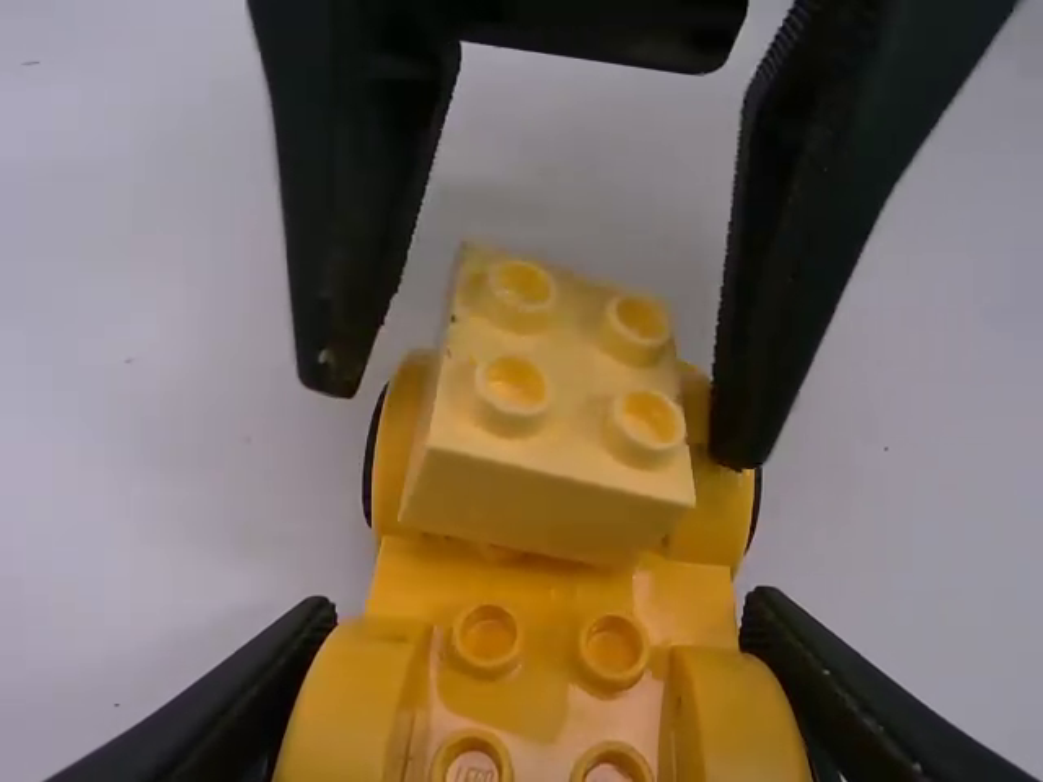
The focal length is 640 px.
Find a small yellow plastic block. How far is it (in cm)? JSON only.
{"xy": [551, 452], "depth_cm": 7.3}
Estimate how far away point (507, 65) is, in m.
0.237
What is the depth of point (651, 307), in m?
0.086
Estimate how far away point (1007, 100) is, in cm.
24.2
